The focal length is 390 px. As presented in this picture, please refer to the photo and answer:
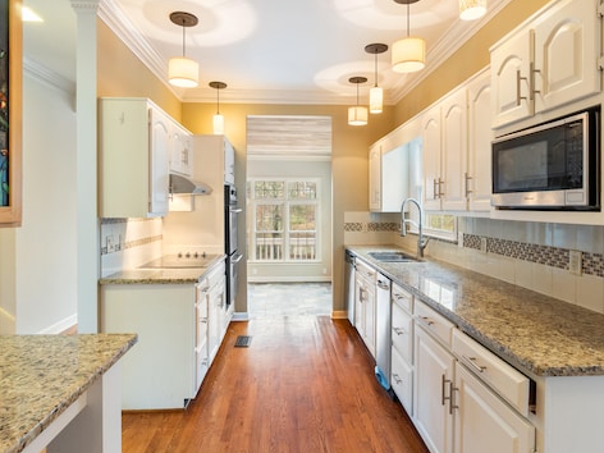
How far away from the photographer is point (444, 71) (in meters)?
3.32

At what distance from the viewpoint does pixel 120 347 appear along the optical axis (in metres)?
1.33

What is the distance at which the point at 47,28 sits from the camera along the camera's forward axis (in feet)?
9.88

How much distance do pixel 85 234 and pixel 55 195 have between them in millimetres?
2004

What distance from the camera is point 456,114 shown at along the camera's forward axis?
2465 millimetres

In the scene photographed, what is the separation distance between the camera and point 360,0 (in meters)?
2.58

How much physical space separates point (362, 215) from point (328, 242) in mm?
2951

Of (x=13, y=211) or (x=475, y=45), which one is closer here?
(x=13, y=211)

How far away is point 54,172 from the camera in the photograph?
13.6 feet

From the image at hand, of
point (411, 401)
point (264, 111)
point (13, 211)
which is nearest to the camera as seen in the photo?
point (13, 211)

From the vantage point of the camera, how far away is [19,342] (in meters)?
1.37

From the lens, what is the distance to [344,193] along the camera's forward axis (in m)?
4.79

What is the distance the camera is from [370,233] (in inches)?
189

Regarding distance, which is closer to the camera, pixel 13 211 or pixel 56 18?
pixel 13 211

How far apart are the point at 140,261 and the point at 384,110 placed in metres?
3.30

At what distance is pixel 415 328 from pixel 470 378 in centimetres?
66

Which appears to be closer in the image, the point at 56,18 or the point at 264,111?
the point at 56,18

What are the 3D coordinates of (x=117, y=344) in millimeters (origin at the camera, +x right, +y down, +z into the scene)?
(-639, 408, 1348)

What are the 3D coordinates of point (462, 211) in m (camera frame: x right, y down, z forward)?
(1.00, -0.09, 2.39)

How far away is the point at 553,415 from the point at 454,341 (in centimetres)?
54

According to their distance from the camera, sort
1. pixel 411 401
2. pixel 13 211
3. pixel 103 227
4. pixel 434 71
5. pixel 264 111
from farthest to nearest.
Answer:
pixel 264 111
pixel 434 71
pixel 103 227
pixel 411 401
pixel 13 211

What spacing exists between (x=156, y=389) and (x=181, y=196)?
74.6 inches

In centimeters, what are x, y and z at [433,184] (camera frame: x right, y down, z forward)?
(96, -31, 281)
